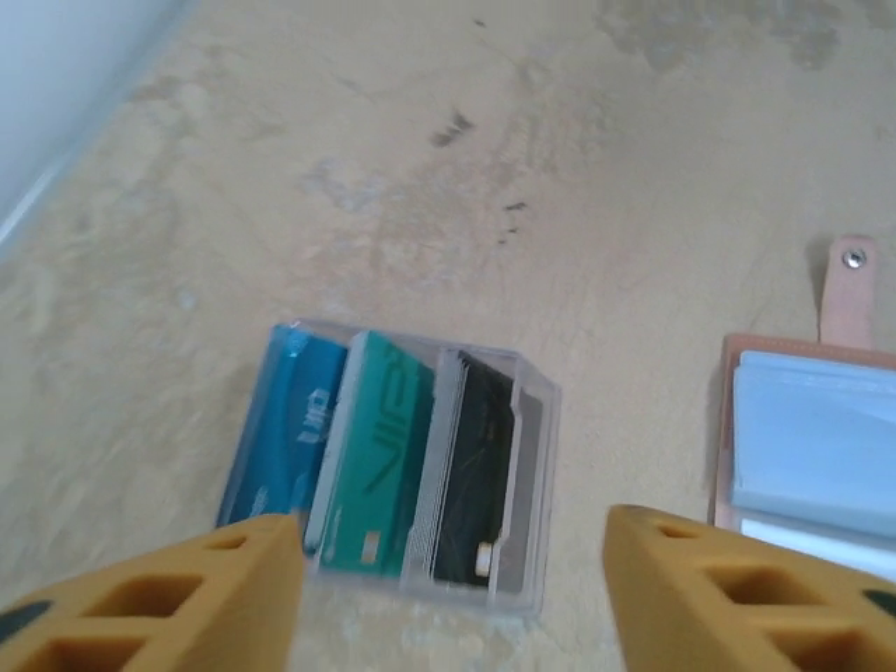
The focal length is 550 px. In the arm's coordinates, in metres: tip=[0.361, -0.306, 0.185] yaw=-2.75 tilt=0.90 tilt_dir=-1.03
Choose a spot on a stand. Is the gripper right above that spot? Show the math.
Stand: at (528, 420)
Where the gripper would land: (507, 563)
Gap right in the image ≈ 0.011 m
Gap up in the image ≈ 0.063 m
Image right, in the arm's axes = (cos(yaw), sin(yaw)) = (cos(-2.75), sin(-2.75)) = (-0.924, -0.382)
Image up, in the arm's axes = (-sin(yaw), cos(yaw)) = (0.382, -0.924)
Move = gap right × image right + gap up × image up = 0.011 × (-0.924, -0.382) + 0.063 × (0.382, -0.924) = (0.014, -0.062) m
Target = tip + move = (0.361, -0.306) + (0.014, -0.062) = (0.375, -0.368) m
Length of the move = √(0.014² + (-0.062)²) = 0.064 m
Lined up (within 0.02 m)? 0.064 ≥ 0.02, so no
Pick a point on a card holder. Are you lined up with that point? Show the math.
Card holder: at (812, 448)
Where the gripper would land: (507, 563)
Gap right in the image ≈ 0.132 m
Gap up in the image ≈ 0.046 m
Image right, in the arm's axes = (cos(yaw), sin(yaw)) = (cos(-2.75), sin(-2.75)) = (-0.924, -0.382)
Image up, in the arm's axes = (-sin(yaw), cos(yaw)) = (0.382, -0.924)
Move = gap right × image right + gap up × image up = 0.132 × (-0.924, -0.382) + 0.046 × (0.382, -0.924) = (-0.104, -0.093) m
Target = tip + move = (0.361, -0.306) + (-0.104, -0.093) = (0.257, -0.399) m
Length of the move = √((-0.104)² + (-0.093)²) = 0.140 m
Lined up (within 0.02 m)? 0.140 ≥ 0.02, so no
